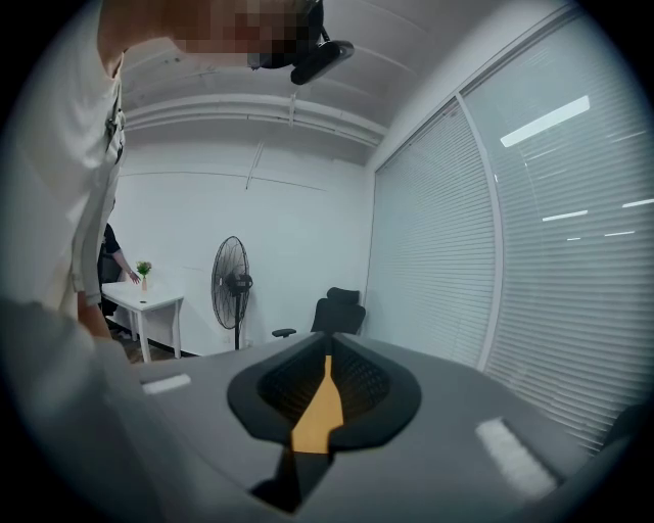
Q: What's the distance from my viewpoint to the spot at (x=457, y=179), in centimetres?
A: Looks like 62.1 cm.
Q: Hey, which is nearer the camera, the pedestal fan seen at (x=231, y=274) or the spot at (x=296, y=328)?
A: The pedestal fan seen at (x=231, y=274) is in front.
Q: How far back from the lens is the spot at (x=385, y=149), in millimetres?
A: 1334 mm or so.
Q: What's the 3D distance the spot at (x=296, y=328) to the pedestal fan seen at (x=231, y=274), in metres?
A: approx 0.869 m
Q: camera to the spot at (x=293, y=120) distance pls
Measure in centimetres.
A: Looks like 126.5 cm.
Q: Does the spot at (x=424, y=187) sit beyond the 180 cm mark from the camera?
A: nope
